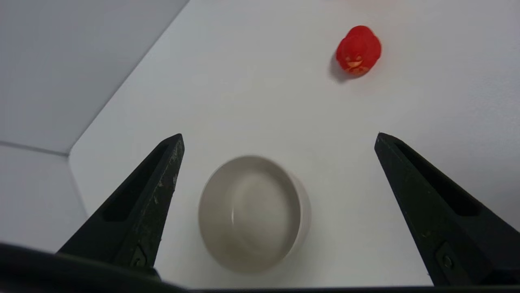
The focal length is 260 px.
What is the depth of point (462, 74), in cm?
24.3
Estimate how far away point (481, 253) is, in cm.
6.2
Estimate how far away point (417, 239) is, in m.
0.089
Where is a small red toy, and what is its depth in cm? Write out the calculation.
Pixel: (358, 52)
Opposite edges: (343, 69), (373, 33)
Size in pixels = √((373 - 343)² + (69 - 33)²) = 47 px
Real size ≈ 4.8 cm
Depth = focal length · real size / size in pixels = 260 · 4.8 / 47 = 26.6 cm
